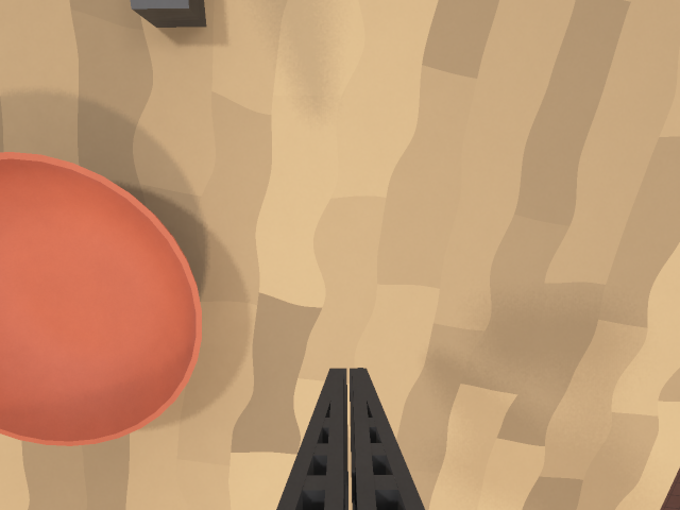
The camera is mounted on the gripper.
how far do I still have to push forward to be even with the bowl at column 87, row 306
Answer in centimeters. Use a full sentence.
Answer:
Looking down the gripper's axis, the fingertips are behind the bowl at column 87, row 306 by 10.4 cm.
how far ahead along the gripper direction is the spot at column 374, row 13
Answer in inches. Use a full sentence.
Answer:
The spot at column 374, row 13 lies ahead of the gripper tips, along the gripper axis, by 4.6 in.
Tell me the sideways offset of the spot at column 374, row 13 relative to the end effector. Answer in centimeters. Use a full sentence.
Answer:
The horizontal offset in the image from the tool tip to the spot at column 374, row 13 is 1.4 cm to the right.
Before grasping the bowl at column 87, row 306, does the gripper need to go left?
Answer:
Yes.
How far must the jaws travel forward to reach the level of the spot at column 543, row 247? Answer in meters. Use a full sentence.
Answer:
Depth-wise, along the approach, the spot at column 543, row 247 lies in front of the fingers by 0.120 m.
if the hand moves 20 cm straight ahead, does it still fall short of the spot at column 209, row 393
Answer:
No.
